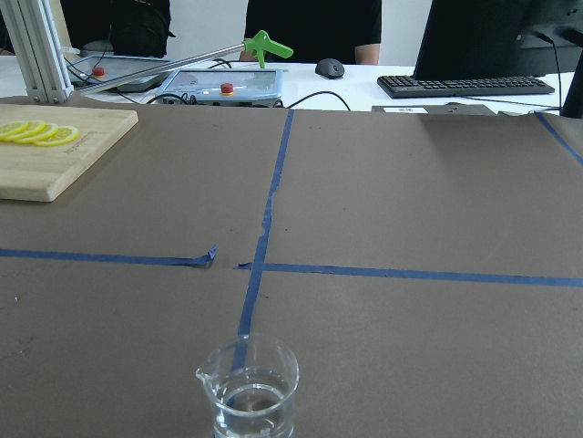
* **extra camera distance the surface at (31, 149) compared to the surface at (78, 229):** 0.11 metres
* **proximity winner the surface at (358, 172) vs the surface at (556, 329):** The surface at (556, 329)
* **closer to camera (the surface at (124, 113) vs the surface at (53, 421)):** The surface at (53, 421)
